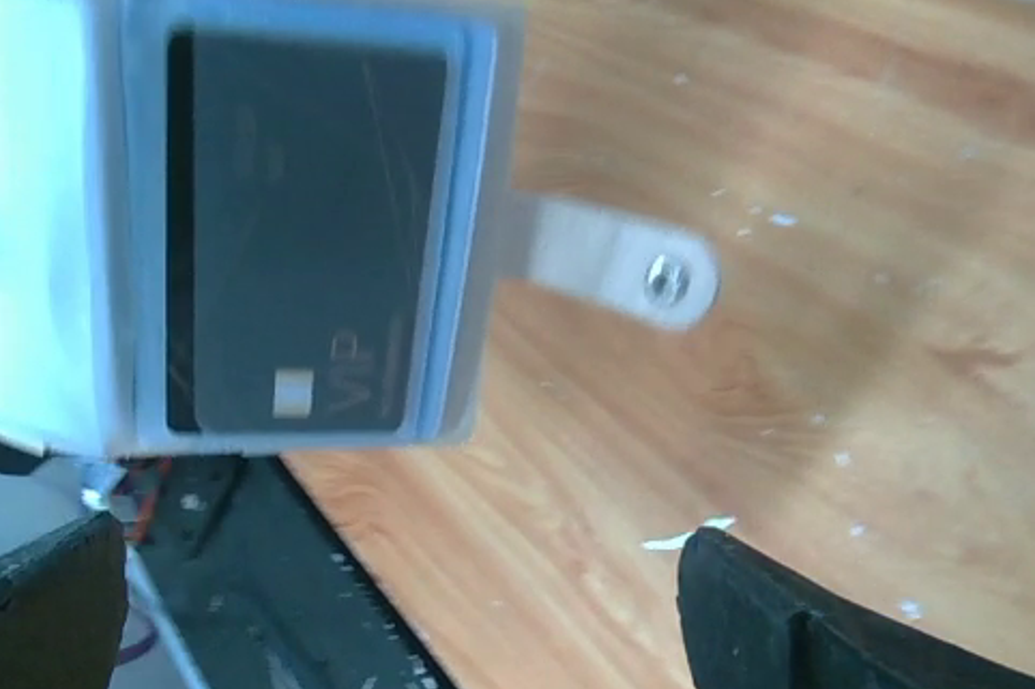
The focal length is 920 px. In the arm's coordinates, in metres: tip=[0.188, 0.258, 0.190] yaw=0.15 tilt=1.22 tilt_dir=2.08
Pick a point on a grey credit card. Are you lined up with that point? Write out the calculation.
Grey credit card: pixel (303, 119)
Going straight down, the gripper lands at: (830, 567)
Gap right in the picture: about -0.019 m
Gap up in the picture: about 0.078 m
Picture right, in the arm's axes = (cos(yaw), sin(yaw)) = (cos(0.15), sin(0.15)) = (0.989, 0.149)
Picture up, in the arm's axes = (-sin(yaw), cos(yaw)) = (-0.149, 0.989)
Move = gap right * picture right + gap up * picture up = -0.019 * (0.989, 0.149) + 0.078 * (-0.149, 0.989) = (-0.030, 0.074) m
Goal = tip + move = (0.188, 0.258) + (-0.030, 0.074) = (0.158, 0.332) m
Length of the move = sqrt((-0.030)^2 + 0.074^2) = 0.080 m
Lined up (within 0.02 m)? 0.080 >= 0.02, so no
